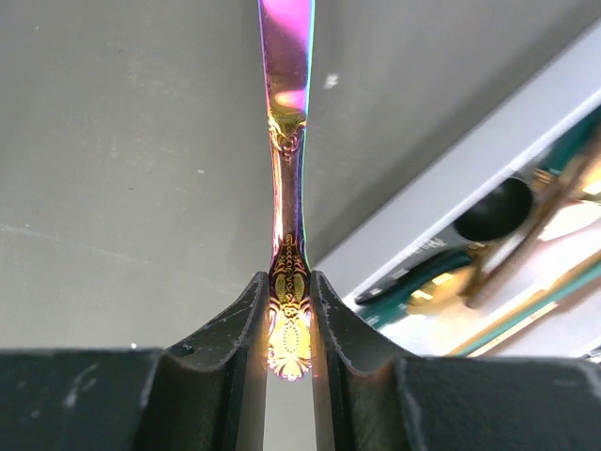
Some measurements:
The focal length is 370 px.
Prompt: How far from the camera would you say the surface at (398, 333) is? (in m)
Response: 0.228

Prompt: How far from the camera would you say the surface at (455, 175) is? (in m)
Response: 0.166

Prompt: How far from the camera would you say the surface at (242, 310) is? (in m)
Response: 0.100

Prompt: How far from the camera would you say the surface at (11, 301) is? (in m)
Response: 0.189

Prompt: How far from the camera would you say the surface at (525, 320) is? (in m)
Response: 0.245

